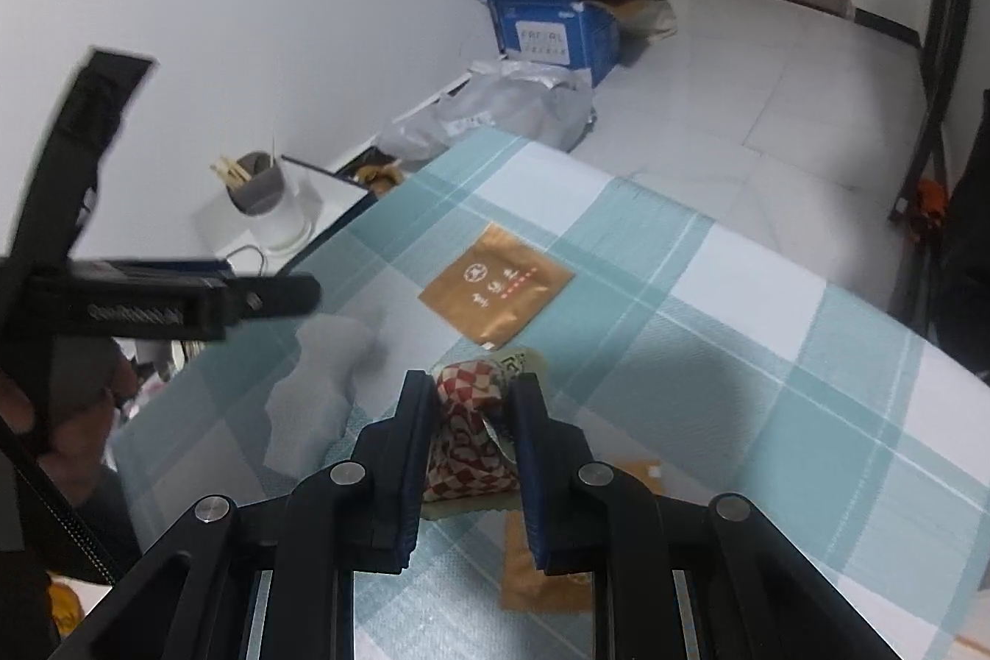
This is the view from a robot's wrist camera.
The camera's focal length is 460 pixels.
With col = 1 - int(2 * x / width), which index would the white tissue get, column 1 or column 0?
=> column 1
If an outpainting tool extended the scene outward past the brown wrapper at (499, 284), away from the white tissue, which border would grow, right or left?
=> right
